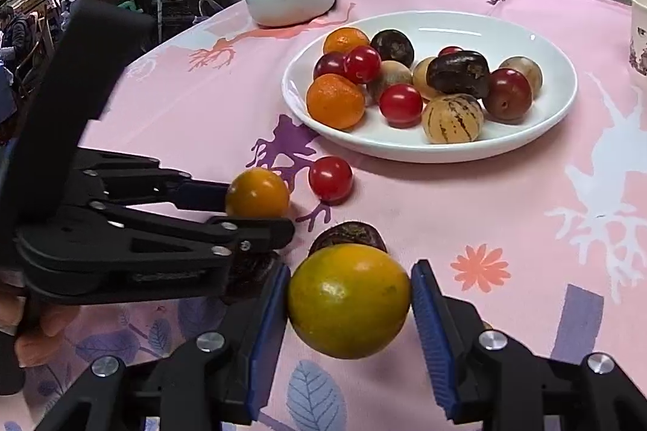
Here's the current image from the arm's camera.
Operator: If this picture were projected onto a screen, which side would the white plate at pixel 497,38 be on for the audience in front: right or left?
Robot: right
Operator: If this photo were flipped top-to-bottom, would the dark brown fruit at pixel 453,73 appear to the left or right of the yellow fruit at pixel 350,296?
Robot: right
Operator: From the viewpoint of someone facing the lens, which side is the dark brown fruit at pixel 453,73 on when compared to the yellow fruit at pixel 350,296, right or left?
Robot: left
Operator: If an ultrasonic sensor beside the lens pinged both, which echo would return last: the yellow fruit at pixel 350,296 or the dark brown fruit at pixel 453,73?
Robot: the dark brown fruit
